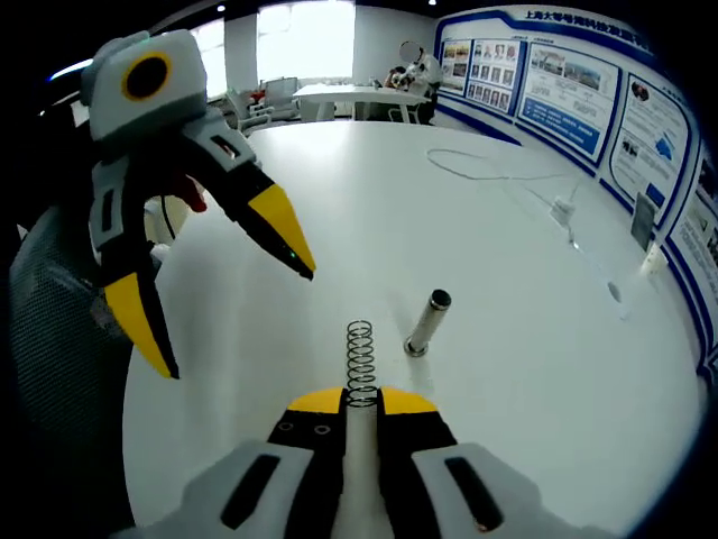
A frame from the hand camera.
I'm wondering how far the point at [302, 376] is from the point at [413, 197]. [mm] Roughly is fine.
249
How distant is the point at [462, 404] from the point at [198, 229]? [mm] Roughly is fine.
318
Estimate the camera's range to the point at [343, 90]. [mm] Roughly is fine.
1715
